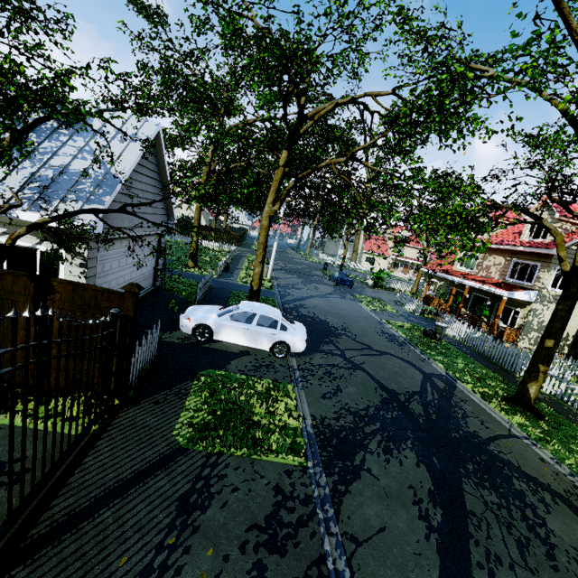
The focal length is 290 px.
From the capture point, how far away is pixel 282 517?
466 cm

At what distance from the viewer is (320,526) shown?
468 centimetres

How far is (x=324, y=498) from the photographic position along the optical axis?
17.1ft

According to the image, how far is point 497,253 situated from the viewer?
20625 millimetres

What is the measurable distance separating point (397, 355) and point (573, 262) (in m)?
7.02

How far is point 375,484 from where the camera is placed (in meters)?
5.74

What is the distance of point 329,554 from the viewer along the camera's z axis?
4.31m

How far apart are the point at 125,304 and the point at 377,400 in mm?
7471

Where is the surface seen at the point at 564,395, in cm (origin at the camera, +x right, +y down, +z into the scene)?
(1144, 440, 1198)

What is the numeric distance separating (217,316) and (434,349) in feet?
38.0

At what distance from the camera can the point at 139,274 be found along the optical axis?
36.7ft

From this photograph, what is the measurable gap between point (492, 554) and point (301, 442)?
3681 mm

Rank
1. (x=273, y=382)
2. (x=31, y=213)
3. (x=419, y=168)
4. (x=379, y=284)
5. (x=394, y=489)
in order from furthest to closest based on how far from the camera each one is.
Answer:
(x=379, y=284)
(x=419, y=168)
(x=273, y=382)
(x=31, y=213)
(x=394, y=489)

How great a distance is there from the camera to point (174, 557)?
3.75 metres

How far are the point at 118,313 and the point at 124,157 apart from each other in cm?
507

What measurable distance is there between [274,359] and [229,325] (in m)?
1.94

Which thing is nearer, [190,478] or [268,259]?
[190,478]

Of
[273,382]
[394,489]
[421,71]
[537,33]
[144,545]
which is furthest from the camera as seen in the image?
[421,71]

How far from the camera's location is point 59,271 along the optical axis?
7324mm

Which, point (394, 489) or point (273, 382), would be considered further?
point (273, 382)

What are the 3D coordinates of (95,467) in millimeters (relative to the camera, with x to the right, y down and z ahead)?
(-3145, 2895, 4691)

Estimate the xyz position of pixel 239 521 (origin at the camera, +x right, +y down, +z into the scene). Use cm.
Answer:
(-75, 354, 440)

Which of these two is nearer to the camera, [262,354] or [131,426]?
[131,426]
